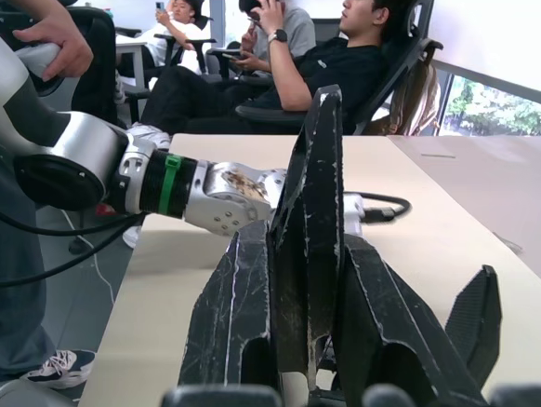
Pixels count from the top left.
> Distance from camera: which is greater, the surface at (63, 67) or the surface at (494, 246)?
the surface at (63, 67)
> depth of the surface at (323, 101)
approximately 70 mm
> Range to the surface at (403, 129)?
approximately 1234 mm
